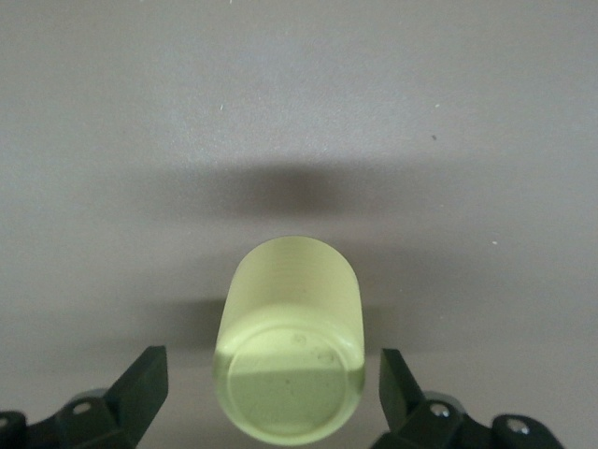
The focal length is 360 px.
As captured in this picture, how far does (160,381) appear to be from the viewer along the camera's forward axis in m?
0.143

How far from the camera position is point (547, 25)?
0.186m

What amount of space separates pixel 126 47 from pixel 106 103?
0.102ft

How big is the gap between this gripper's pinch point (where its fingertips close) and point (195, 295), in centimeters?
7.1

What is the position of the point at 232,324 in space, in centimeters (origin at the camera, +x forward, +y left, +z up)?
(13.2, 2.5, -3.6)

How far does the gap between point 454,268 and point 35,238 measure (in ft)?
0.789

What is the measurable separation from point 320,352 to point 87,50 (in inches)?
7.53

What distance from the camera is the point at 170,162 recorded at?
0.198 meters

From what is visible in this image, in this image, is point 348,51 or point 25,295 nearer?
point 348,51

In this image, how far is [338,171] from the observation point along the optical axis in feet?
0.651

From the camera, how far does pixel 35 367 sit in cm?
21.8

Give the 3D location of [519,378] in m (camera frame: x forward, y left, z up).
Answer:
(0.218, -0.132, -0.093)

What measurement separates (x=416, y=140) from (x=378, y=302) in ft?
0.307

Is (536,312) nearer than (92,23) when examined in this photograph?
No

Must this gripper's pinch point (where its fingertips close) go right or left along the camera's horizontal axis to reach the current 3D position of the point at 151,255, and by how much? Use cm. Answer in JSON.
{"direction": "left", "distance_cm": 7.5}

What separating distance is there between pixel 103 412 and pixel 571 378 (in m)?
0.252

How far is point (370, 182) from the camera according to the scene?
0.199m

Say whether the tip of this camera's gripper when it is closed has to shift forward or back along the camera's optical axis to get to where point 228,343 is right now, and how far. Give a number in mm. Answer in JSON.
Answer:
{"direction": "back", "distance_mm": 36}

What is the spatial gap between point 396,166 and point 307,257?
0.074 m

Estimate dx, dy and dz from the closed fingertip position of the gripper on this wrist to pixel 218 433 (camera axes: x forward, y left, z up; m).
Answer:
(0.061, 0.041, -0.070)

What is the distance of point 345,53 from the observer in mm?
188

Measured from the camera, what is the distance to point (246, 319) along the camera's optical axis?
5.03 inches

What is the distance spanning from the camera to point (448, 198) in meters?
0.200

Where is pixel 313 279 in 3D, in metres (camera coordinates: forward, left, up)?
(0.150, -0.005, -0.022)

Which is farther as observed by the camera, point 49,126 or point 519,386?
point 519,386
